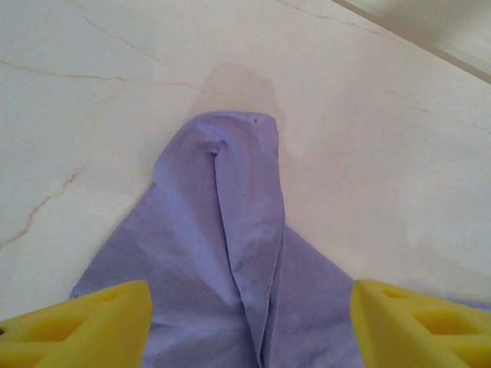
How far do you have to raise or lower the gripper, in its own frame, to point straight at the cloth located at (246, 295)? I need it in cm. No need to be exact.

Move the gripper 7 cm down.

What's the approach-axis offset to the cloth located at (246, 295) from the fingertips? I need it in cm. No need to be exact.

Still 7 cm.

